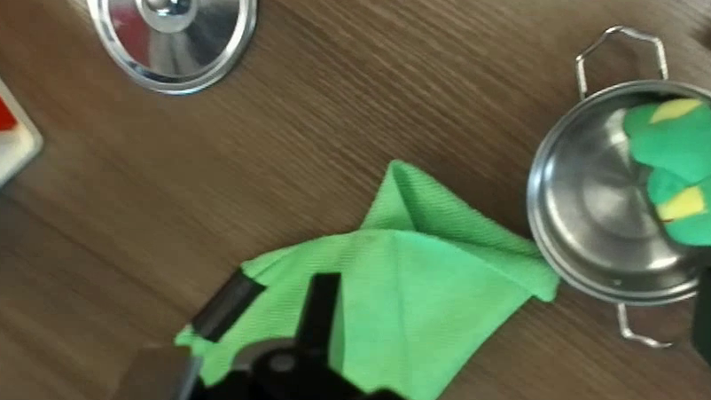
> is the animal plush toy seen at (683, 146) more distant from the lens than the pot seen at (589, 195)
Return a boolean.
False
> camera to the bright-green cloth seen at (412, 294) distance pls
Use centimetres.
Roughly 33.9 centimetres
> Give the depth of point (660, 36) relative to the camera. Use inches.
Roughly 11.6 inches
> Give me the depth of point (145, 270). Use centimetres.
Roughly 40.7 centimetres
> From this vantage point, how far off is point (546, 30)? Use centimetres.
Roughly 30.9 centimetres
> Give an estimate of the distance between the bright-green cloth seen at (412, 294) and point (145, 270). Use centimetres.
Roughly 17.1 centimetres
